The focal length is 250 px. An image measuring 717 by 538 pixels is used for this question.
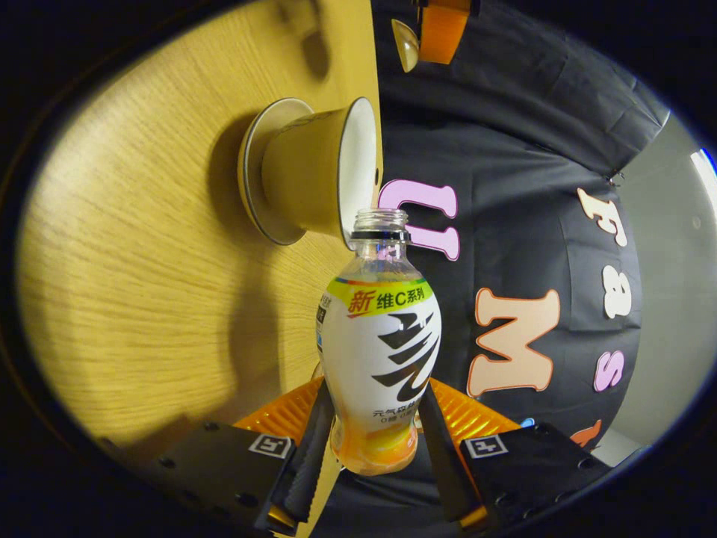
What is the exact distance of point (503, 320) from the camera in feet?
2.06

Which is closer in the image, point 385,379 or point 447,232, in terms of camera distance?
point 385,379

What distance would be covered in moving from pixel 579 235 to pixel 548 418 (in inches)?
31.60

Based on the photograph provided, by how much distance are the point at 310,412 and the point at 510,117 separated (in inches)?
47.64

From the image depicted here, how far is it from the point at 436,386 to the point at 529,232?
2.748 feet

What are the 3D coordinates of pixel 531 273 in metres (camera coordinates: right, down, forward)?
(0.585, 0.012, 0.660)

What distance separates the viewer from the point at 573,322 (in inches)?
22.77

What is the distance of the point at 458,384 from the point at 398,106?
1151 mm

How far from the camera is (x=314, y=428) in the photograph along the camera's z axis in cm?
7.8

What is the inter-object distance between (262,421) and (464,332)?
2.229 ft

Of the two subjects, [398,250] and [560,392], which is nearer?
[398,250]

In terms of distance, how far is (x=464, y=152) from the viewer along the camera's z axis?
73.2cm

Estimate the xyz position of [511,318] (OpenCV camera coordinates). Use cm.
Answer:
(48.1, 17.7, 62.6)

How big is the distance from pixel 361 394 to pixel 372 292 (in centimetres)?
5.2

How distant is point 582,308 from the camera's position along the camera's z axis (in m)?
0.59

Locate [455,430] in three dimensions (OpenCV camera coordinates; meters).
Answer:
(0.039, 0.077, 0.072)

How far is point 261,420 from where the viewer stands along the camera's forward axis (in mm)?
82

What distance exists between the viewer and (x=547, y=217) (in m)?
0.68

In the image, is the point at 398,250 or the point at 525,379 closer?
the point at 398,250

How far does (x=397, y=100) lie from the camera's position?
72.6 cm

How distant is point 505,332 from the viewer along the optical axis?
0.61 m
